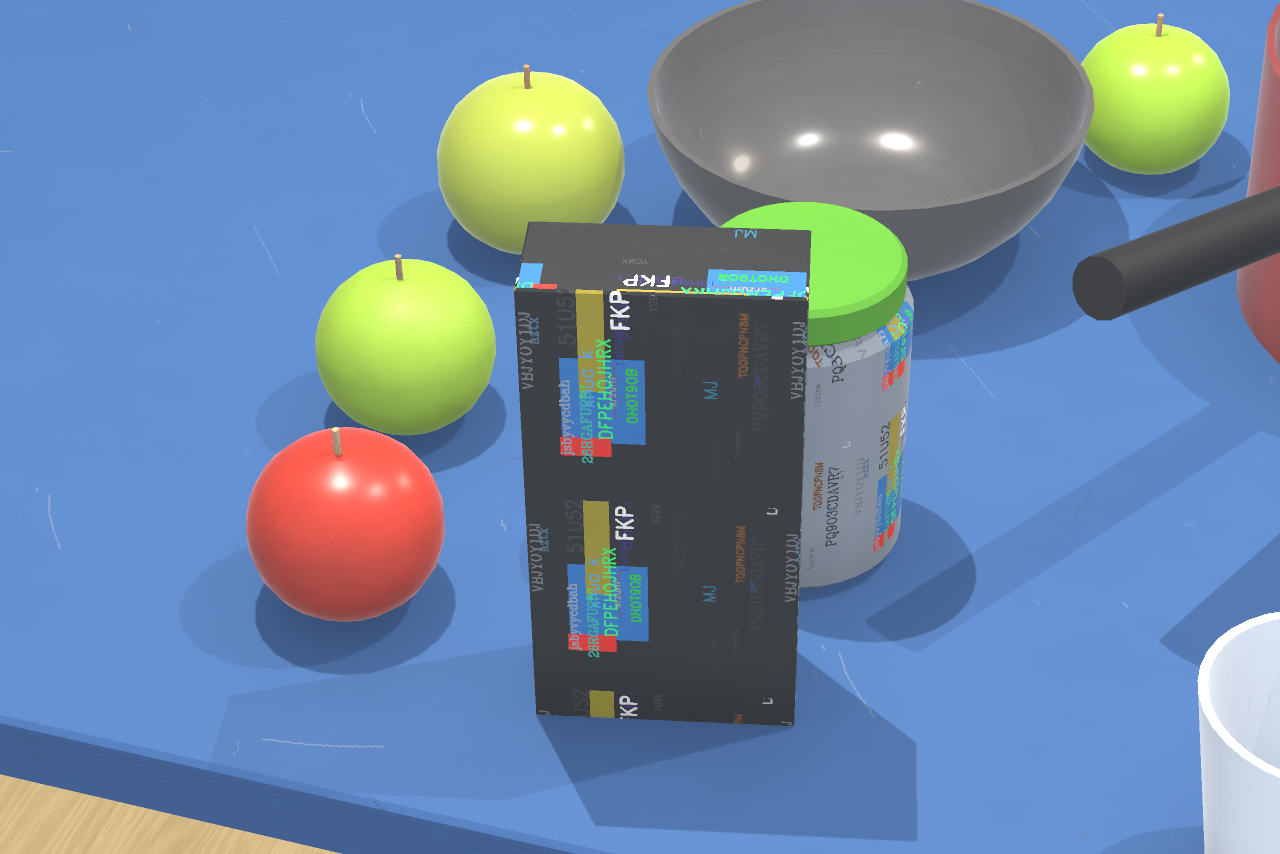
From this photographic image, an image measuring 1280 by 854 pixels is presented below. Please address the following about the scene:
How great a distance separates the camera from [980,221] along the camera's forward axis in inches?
39.61

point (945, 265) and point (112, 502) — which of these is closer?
point (112, 502)

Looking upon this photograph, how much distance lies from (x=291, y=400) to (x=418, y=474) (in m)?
0.141

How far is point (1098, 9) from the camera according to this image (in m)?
1.258

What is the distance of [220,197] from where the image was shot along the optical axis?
3.712ft

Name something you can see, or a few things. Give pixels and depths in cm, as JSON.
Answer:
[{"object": "box", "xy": [663, 467], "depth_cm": 79.7}]

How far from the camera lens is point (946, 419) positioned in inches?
39.22

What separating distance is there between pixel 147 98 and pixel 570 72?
0.200 m

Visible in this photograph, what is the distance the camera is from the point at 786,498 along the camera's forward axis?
80.1 cm

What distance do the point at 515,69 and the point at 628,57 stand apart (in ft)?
0.180

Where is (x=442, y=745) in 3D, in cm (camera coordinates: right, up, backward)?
(-6.6, -10.7, -85.7)

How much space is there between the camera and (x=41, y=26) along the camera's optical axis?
125.9 cm

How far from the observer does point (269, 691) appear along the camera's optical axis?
87.9 centimetres

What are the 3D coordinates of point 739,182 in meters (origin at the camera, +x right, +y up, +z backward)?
(0.039, 0.097, -1.007)

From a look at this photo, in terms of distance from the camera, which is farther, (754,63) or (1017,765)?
(754,63)

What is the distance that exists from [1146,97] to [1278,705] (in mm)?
374

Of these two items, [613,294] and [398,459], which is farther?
[398,459]

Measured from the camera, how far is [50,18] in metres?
1.265
